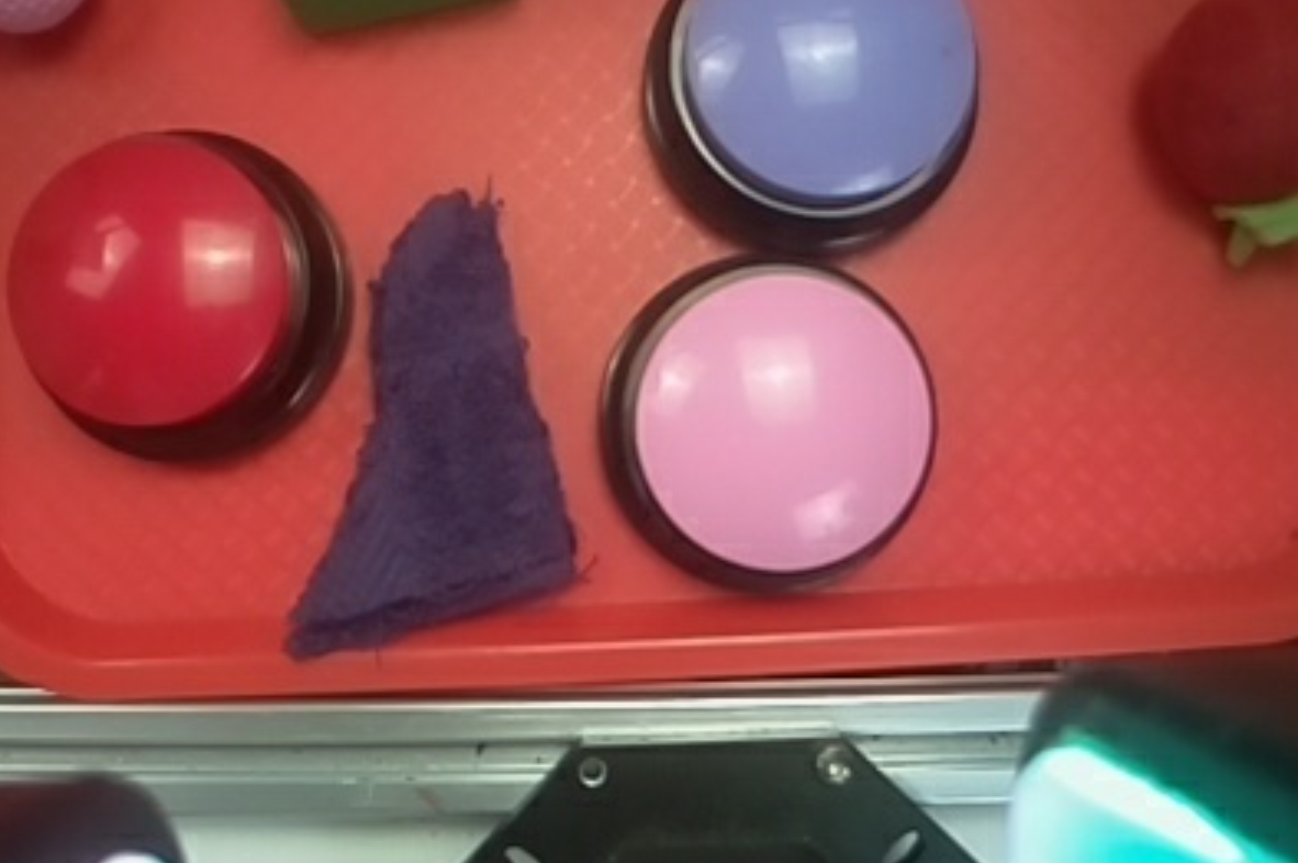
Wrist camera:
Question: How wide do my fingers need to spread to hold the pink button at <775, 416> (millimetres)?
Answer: About 78 mm, judging by the image.

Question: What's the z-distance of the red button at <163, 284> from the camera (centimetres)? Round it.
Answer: Its depth is about 25 cm.

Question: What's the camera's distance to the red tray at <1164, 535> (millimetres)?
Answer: About 288 mm.

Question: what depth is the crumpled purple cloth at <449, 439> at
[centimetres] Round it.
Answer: I'd estimate 27 cm.

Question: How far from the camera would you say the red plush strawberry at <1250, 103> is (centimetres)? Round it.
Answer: The camera is 26 cm from the red plush strawberry at <1250, 103>.

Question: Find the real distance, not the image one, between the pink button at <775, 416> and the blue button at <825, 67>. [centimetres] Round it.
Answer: My estimate is 8 cm.

